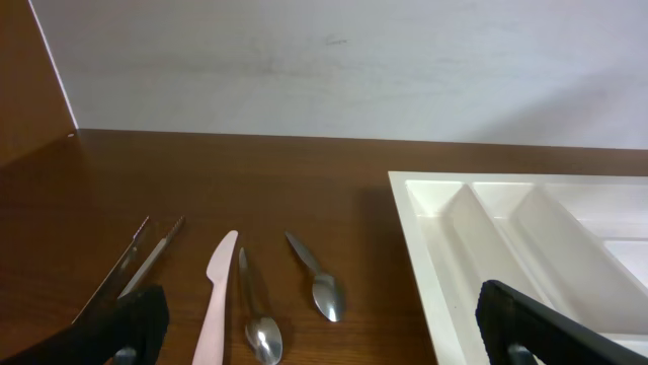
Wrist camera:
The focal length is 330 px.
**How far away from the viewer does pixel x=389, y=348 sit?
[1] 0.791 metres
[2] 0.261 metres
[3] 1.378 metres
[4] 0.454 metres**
[2]

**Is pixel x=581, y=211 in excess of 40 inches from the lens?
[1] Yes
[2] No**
[2]

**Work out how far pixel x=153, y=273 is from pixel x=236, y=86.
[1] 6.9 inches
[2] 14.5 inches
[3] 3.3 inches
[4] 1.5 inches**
[2]

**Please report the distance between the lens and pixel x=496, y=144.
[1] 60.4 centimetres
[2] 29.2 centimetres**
[1]

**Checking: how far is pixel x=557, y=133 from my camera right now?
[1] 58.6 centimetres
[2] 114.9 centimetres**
[1]

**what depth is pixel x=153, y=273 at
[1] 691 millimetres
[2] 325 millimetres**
[2]

